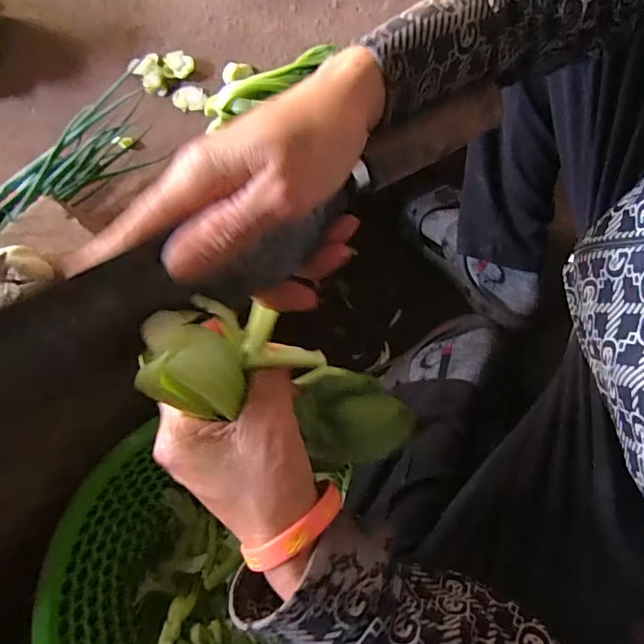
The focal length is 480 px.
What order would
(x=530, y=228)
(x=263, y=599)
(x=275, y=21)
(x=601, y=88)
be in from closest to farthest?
1. (x=263, y=599)
2. (x=601, y=88)
3. (x=530, y=228)
4. (x=275, y=21)

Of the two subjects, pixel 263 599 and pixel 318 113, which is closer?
pixel 318 113

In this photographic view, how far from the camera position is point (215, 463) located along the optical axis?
25.0cm

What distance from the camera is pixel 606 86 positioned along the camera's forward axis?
337 millimetres

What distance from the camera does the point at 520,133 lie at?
1.399ft

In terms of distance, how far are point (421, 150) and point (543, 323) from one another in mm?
387

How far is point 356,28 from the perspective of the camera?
55.0cm

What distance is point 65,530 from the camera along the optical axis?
52.6 centimetres

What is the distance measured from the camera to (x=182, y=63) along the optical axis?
0.569 meters

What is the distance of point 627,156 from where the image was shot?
14.53 inches

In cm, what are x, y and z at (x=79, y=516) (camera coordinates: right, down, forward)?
(-23.3, 19.1, 53.6)

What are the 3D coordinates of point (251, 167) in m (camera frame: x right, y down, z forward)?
(-0.028, -0.068, 0.211)

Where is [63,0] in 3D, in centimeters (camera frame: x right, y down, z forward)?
(-31.7, -40.7, 63.2)

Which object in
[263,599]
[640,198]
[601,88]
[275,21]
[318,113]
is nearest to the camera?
[318,113]

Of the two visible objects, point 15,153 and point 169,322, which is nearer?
point 169,322

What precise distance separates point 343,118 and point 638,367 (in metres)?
0.189

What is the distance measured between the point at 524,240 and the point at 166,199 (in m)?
0.397

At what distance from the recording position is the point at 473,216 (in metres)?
0.493

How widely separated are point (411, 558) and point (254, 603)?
12.5cm

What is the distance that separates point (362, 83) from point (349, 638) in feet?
0.866

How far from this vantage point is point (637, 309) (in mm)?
230

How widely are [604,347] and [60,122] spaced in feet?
2.058

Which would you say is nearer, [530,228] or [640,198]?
[640,198]
